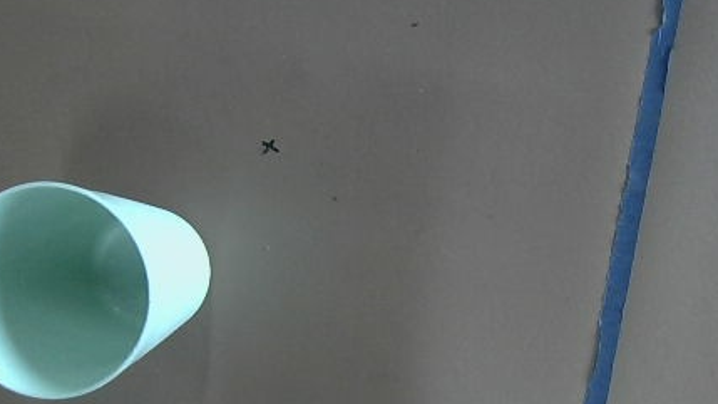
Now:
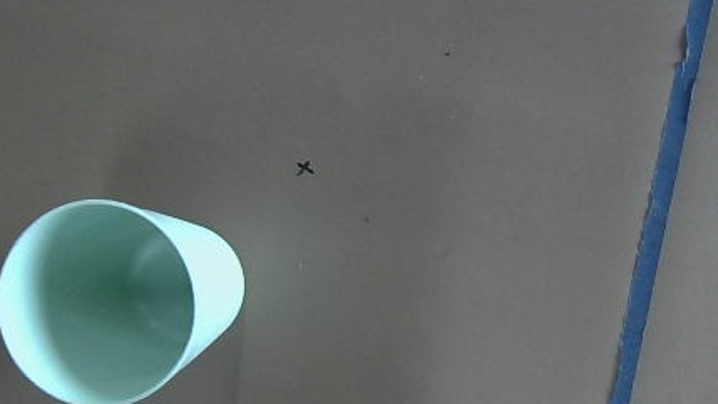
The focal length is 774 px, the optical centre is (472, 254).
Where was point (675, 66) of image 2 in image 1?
[651, 32]
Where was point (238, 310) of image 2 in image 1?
[204, 296]
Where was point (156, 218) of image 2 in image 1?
[109, 201]
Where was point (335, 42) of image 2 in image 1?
[297, 15]
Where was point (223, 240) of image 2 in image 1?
[187, 223]
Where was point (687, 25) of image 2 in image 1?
out of view
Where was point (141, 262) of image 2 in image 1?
[104, 247]
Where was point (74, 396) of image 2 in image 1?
[27, 386]
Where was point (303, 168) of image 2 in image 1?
[268, 147]
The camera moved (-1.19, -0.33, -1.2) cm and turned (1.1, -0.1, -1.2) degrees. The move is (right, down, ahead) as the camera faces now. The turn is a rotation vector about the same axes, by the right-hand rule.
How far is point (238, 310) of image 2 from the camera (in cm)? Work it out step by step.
Match in image 1: (204, 296)
Lens distortion: small
With the camera's turn undone = (204, 296) rotated by (-1.1, 0.1, 1.2) degrees = (204, 305)
Parallax in x = 204 - 238 = -34 px
Pixels from centre = 204 - 472 = -268 px
Depth = (focal length · move right - pixels from centre · move ahead) / parallax = (774 · (-1.19) - (-268) · (-1.2)) / (-34) = (-921.06 - 321.6) / (-34) = -1242.66 / (-34) = 36.5 cm
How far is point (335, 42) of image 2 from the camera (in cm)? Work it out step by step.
Match in image 1: (297, 15)
Lens distortion: small
With the camera's turn undone = (297, 15) rotated by (-1.1, 0.1, 1.2) degrees = (304, 28)
Parallax in x = 304 - 335 = -31 px
Pixels from centre = 304 - 472 = -168 px
Depth = (focal length · move right - pixels from centre · move ahead) / parallax = (774 · (-1.19) - (-168) · (-1.2)) / (-31) = (-921.06 - 201.6) / (-31) = -1122.66 / (-31) = 36.2 cm
